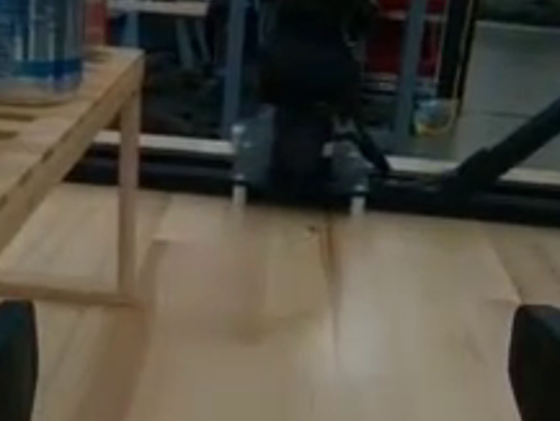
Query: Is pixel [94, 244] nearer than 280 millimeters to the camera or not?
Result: nope
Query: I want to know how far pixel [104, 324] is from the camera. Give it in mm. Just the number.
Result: 526
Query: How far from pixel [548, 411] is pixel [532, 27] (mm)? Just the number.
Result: 5797
